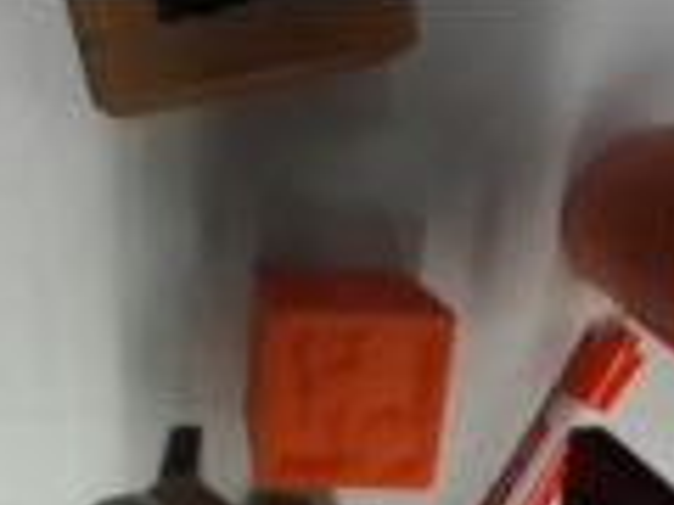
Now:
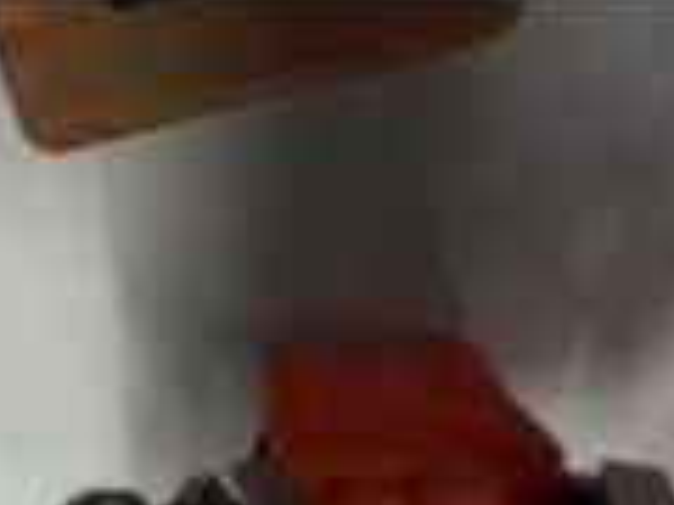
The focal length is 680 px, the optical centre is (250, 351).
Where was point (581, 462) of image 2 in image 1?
[470, 372]
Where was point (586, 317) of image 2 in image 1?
[471, 261]
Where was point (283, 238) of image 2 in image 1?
[258, 195]
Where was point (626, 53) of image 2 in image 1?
[492, 76]
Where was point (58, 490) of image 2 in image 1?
[80, 389]
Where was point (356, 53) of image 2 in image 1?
[312, 60]
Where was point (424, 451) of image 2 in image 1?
[353, 319]
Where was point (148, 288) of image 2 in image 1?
[158, 230]
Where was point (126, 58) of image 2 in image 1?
[166, 55]
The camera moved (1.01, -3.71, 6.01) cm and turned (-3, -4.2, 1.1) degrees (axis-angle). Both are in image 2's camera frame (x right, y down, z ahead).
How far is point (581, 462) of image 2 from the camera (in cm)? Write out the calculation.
Match in image 1: (470, 372)
Lens distortion: small
With the camera's turn undone = (470, 372) rotated by (3, 4.2, -1.1) degrees = (527, 332)
Disparity in y = 332 - 462 = -130 px
Pixels from centre = 332 - 351 = -19 px
Depth = (focal length * move down - pixels from centre * move ahead) / disparity = (680 * (-3.71) - (-19) * 6.01) / (-130) = (-2522.8 - (-114.19)) / (-130) = -2408.61 / (-130) = 18.5 cm
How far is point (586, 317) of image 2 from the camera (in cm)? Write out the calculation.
Match in image 1: (471, 261)
Lens distortion: small
With the camera's turn undone = (471, 261) rotated by (3, 4.2, -1.1) degrees = (528, 217)
Disparity in y = 217 - 317 = -100 px
Pixels from centre = 217 - 351 = -134 px
Depth = (focal length * move down - pixels from centre * move ahead) / disparity = (680 * (-3.71) - (-134) * 6.01) / (-100) = (-2522.8 - (-805.34)) / (-100) = -1717.46 / (-100) = 17.2 cm
